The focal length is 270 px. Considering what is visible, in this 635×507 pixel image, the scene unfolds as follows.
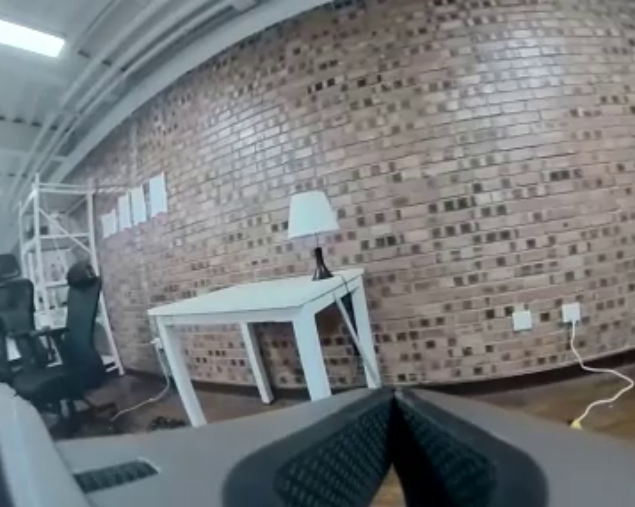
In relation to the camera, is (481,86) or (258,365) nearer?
(481,86)

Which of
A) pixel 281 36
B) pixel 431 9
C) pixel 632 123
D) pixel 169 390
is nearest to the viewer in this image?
pixel 632 123

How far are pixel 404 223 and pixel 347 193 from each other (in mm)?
316

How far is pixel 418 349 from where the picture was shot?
1187mm

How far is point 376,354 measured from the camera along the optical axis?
1286 millimetres

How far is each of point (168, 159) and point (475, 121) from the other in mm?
1970

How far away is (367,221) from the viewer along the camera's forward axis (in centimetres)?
125.3

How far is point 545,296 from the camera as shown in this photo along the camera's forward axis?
897mm

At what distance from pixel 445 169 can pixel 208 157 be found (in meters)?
1.406

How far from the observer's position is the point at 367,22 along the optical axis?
1.164 metres

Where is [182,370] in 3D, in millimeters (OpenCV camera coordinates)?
(-619, 506, 1153)

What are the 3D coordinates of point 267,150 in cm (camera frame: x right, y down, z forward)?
(-29.0, -56.1, 147.4)

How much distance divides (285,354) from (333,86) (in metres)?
1.482

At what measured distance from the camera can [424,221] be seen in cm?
113.0

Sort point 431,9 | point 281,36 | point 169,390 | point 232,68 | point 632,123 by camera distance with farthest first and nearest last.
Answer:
point 169,390 > point 232,68 > point 281,36 > point 431,9 > point 632,123

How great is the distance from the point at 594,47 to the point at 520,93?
541 mm

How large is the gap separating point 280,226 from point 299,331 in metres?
0.783

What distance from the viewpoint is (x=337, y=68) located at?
4.131 feet

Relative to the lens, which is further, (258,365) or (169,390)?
(169,390)

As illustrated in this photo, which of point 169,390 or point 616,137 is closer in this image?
point 616,137

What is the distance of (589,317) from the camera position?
79.4cm

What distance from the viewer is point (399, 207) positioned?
117.7cm

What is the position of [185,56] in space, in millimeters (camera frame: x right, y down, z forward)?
(-1064, -1421, 1754)
